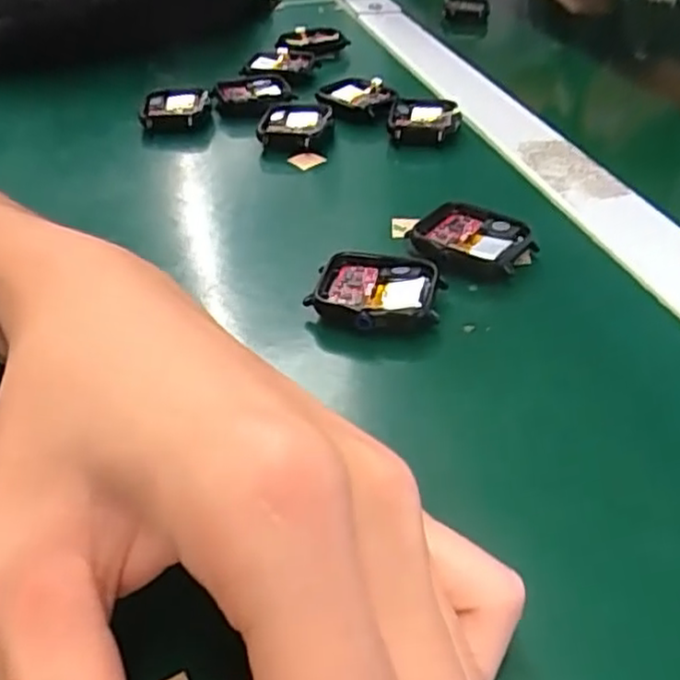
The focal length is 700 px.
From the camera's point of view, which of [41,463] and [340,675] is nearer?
[340,675]

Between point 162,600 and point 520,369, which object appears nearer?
point 162,600

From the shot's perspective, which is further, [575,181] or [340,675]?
[575,181]

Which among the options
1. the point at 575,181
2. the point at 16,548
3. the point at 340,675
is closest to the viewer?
the point at 340,675

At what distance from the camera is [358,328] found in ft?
0.811

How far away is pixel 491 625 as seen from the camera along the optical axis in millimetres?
148

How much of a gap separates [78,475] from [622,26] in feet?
4.892

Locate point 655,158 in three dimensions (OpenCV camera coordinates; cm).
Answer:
(72.1, -41.4, 160.9)

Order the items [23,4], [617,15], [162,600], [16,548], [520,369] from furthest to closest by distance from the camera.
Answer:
[617,15], [23,4], [520,369], [162,600], [16,548]

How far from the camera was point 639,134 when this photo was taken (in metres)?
1.549

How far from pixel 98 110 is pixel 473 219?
0.244 metres

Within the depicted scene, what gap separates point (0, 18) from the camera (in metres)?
0.441

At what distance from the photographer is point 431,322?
249 mm

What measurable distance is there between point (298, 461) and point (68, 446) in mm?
48

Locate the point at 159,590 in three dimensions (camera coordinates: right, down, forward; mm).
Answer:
(-40, 55, 156)

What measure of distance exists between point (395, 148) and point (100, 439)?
288mm

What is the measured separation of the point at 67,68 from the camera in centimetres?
45.8

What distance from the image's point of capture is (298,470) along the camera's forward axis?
10.7cm

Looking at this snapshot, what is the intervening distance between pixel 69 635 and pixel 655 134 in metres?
1.678

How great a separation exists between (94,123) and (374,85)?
0.165 metres

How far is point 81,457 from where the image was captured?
127 mm

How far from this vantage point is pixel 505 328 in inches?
10.08

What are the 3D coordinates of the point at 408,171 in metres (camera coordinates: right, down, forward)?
(0.038, -0.092, 0.385)
